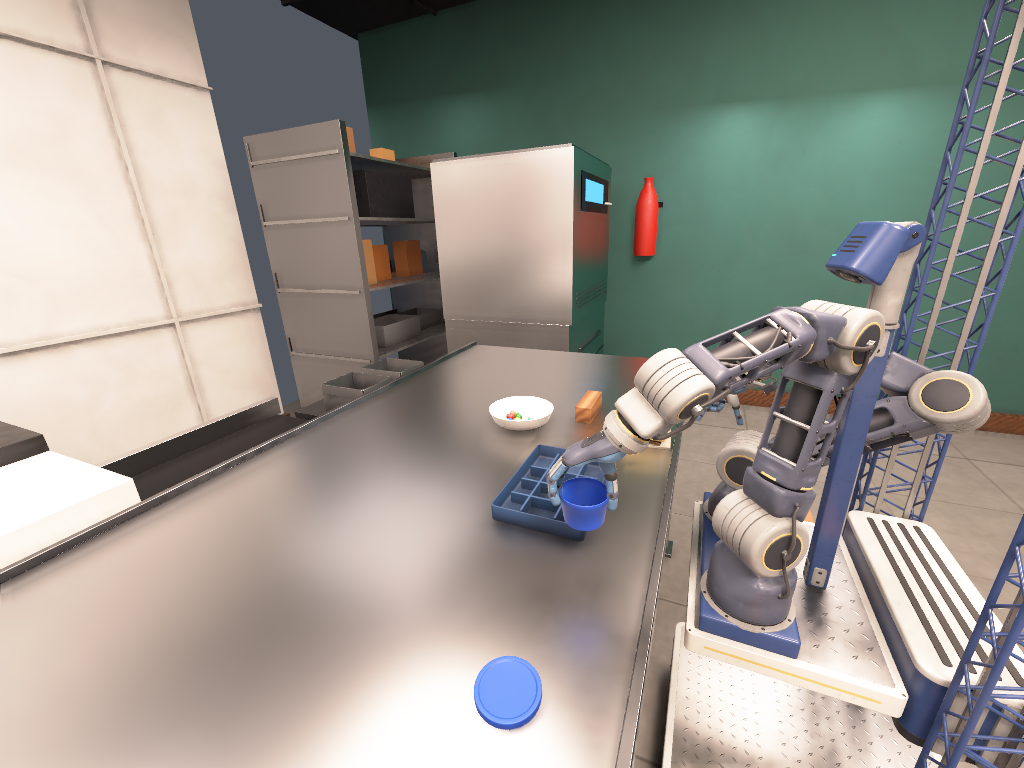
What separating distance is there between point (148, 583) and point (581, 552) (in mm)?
704

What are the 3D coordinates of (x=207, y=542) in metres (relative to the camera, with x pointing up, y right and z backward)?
(-0.288, -0.554, -0.777)

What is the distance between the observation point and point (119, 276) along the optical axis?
2.45 meters

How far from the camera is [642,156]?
3.31 meters

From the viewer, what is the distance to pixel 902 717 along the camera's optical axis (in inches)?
27.66

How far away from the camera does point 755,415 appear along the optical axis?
10.956ft

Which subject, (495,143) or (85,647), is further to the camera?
(495,143)

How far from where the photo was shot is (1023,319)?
2738 mm

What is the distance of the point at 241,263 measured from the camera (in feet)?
10.13

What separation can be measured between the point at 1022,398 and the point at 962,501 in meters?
1.33

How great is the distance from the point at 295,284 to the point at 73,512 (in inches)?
85.94

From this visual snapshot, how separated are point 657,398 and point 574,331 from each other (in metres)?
2.28

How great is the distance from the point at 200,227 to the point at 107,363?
3.348 feet

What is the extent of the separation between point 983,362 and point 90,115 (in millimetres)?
5607

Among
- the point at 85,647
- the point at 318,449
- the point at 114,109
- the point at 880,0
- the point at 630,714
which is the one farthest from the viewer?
the point at 880,0

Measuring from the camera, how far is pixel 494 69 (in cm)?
353.8

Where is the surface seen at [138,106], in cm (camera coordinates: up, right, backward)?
(159.3, -214.5, -245.2)

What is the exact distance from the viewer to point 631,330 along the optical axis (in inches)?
148.22

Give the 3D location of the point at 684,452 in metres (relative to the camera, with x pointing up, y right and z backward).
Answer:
(-0.454, 1.144, -2.832)

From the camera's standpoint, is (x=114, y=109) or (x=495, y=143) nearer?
(x=114, y=109)

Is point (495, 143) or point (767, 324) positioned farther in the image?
point (495, 143)

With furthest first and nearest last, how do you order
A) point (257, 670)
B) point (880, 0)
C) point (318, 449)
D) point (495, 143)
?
point (495, 143), point (880, 0), point (318, 449), point (257, 670)

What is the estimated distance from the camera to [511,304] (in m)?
2.75
